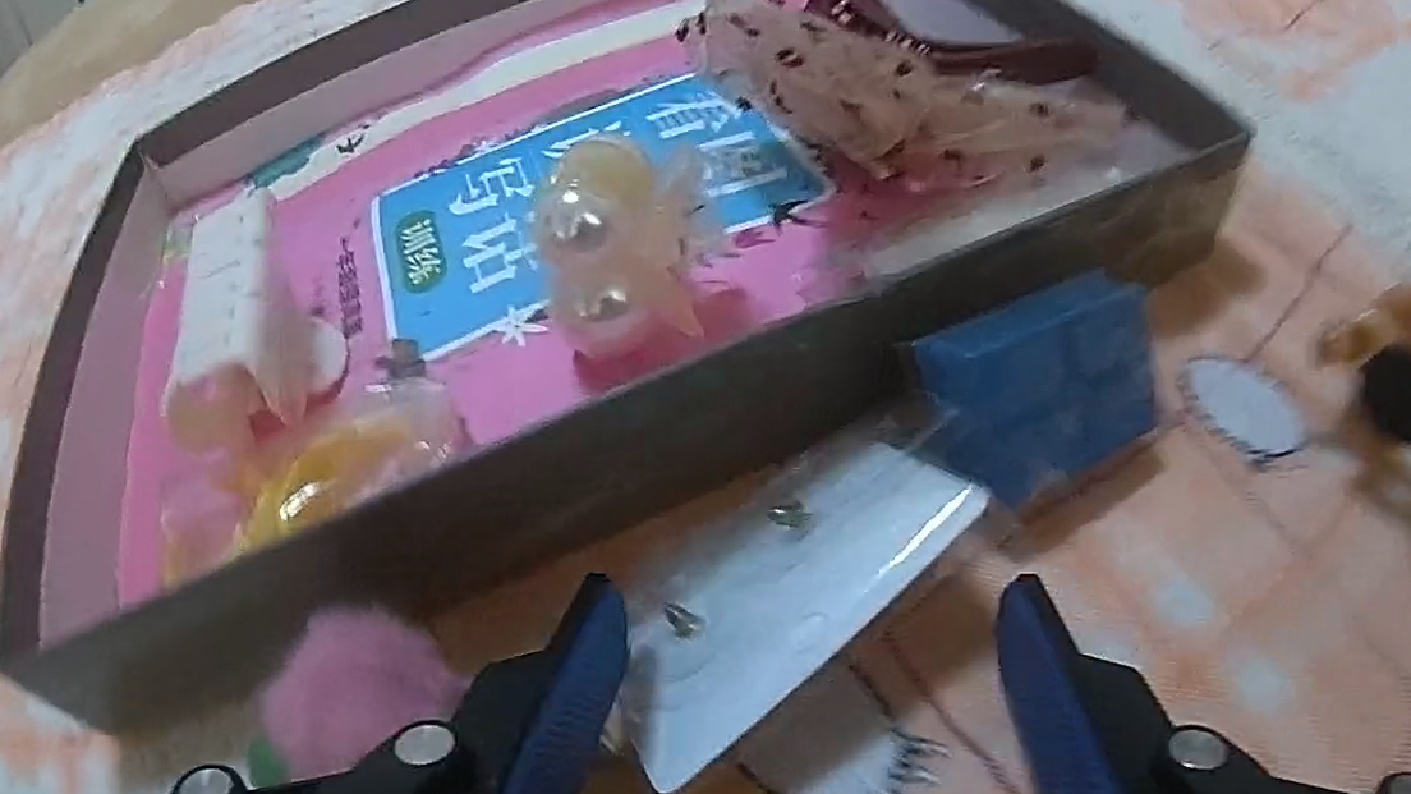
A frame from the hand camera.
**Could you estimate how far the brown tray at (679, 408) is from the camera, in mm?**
125 millimeters.

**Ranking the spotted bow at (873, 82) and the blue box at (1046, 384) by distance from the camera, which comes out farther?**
The spotted bow.

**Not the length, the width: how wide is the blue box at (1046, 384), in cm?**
3.3 centimeters.

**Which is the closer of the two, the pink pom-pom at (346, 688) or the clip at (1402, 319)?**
The pink pom-pom.

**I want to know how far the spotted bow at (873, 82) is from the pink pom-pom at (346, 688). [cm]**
15.7 centimeters.

